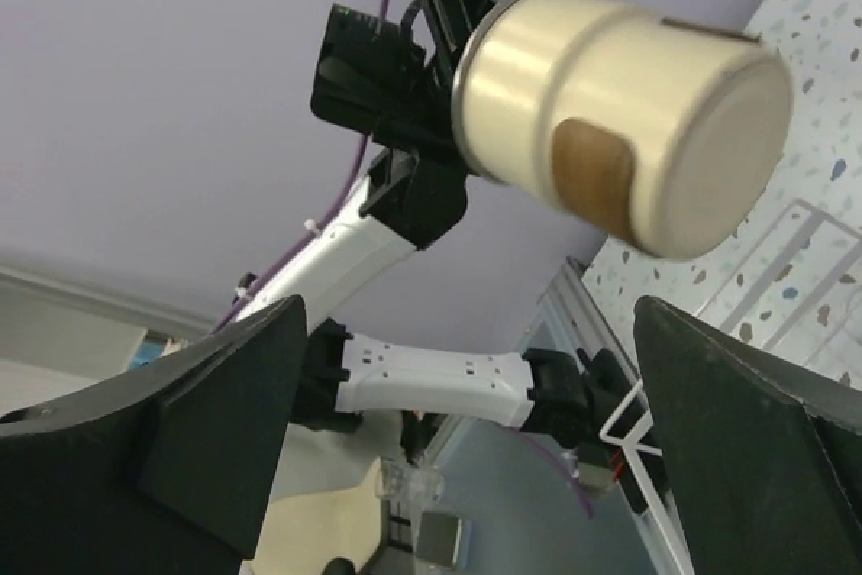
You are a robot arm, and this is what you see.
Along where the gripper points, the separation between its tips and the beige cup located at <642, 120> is 0.03 m.
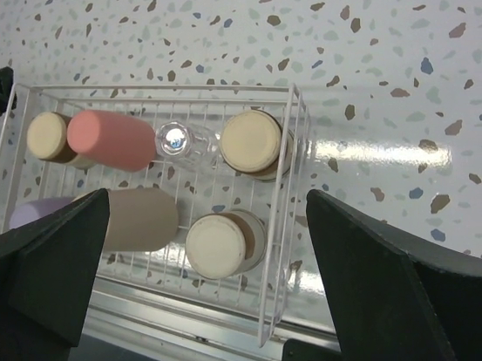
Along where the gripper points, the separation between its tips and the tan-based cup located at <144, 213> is 0.12 m.
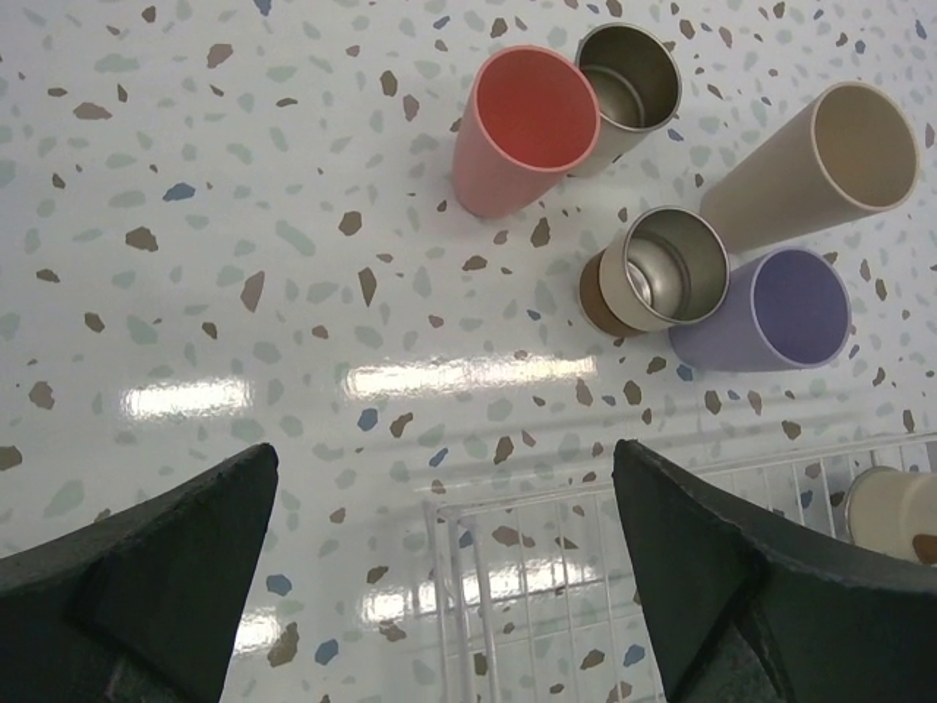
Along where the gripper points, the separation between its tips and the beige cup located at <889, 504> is 0.10 m.
